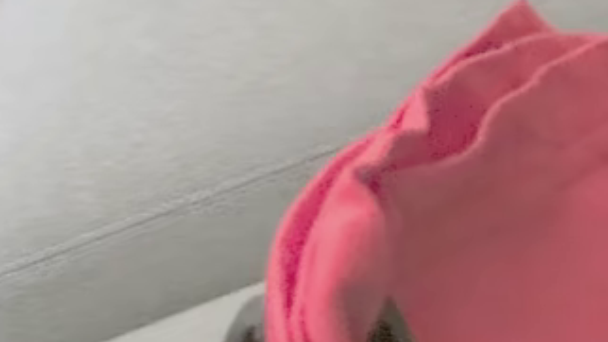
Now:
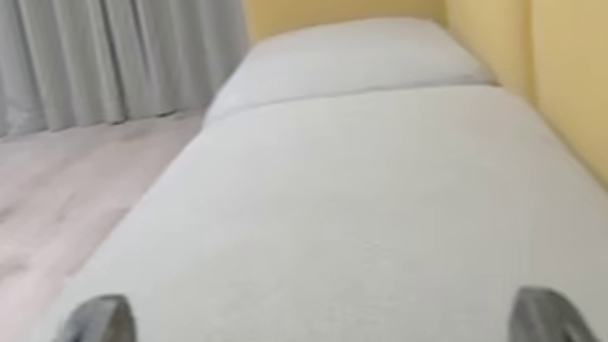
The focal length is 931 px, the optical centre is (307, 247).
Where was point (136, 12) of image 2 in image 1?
out of view
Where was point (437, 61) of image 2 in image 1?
out of view
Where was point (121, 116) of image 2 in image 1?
out of view
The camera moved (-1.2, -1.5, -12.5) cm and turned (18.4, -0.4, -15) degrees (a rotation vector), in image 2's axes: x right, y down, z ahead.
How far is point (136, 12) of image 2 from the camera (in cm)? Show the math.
Same point in image 1: out of view, so can't triangulate
Depth by eye ≈ 361.6 cm
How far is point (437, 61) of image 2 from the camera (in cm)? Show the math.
Same point in image 1: out of view, so can't triangulate
Depth by eye ≈ 182.6 cm
